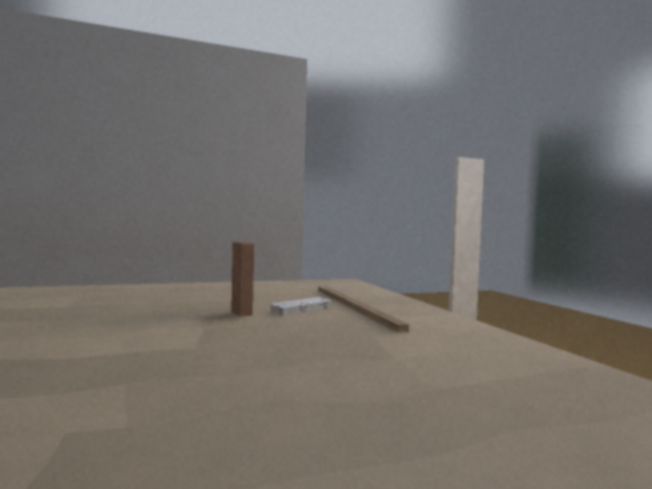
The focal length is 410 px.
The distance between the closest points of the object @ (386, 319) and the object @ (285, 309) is 0.02 m.
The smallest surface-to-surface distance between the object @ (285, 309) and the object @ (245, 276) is 0.02 m.
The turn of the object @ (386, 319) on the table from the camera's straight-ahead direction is 21°.
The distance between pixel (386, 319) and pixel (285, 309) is 0.10 m.
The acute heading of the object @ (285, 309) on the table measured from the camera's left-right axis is 43°.
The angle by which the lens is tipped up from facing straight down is 86°.
